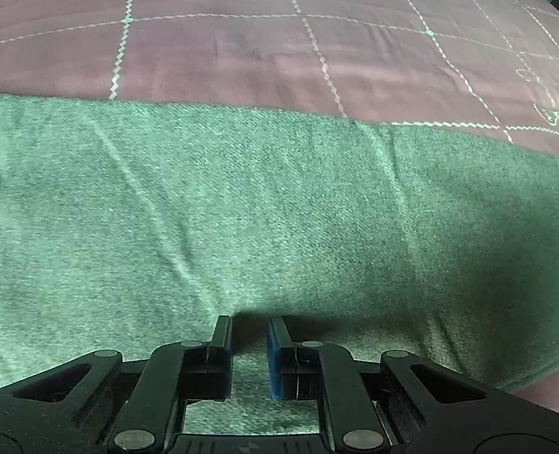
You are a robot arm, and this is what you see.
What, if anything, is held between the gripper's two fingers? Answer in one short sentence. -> The gripper's fingers are apart and don't appear to be holding anything.
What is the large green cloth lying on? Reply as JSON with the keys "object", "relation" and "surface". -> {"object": "green cloth", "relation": "on", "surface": "pink quilted cover"}
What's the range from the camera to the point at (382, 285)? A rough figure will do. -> 7 in
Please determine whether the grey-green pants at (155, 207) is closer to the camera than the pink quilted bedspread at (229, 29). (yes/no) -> Yes
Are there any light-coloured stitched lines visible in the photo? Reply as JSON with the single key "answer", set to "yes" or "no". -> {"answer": "yes"}
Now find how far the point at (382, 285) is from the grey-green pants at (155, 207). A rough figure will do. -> 5 in
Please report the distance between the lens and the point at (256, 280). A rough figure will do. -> 7 in
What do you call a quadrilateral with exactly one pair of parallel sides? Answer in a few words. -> A trapezoid (or trapezium)
